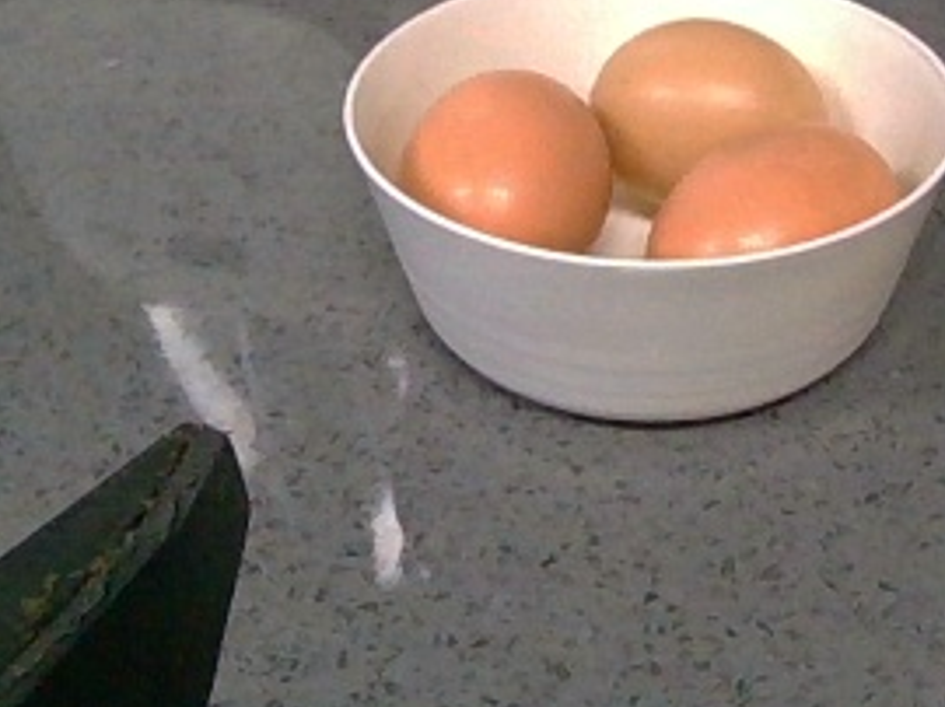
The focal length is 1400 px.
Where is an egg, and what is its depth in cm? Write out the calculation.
Position in the image: (509, 159)
Edges: (420, 122), (609, 185)
Apparent size = sqrt((609 - 420)^2 + (185 - 122)^2) = 199 px
Actual size ≈ 3.9 cm
Distance = focal length * actual size / apparent size = 1400 * 3.9 / 199 = 27.4 cm
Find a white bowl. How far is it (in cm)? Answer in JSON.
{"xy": [610, 334], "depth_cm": 23.4}
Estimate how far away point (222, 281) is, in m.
0.296
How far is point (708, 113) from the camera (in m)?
0.286
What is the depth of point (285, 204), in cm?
32.3
